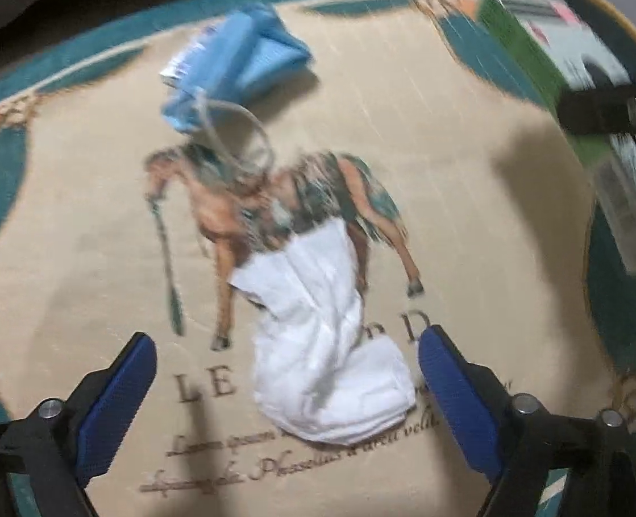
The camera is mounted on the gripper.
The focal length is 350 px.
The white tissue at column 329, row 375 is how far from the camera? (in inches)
4.8 inches

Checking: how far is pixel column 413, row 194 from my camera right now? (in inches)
6.3 inches

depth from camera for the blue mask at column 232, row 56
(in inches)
5.7 inches

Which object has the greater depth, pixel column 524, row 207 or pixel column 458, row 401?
pixel column 524, row 207

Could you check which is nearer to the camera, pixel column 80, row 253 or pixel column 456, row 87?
pixel column 80, row 253

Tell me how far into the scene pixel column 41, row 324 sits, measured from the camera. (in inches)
5.1 inches

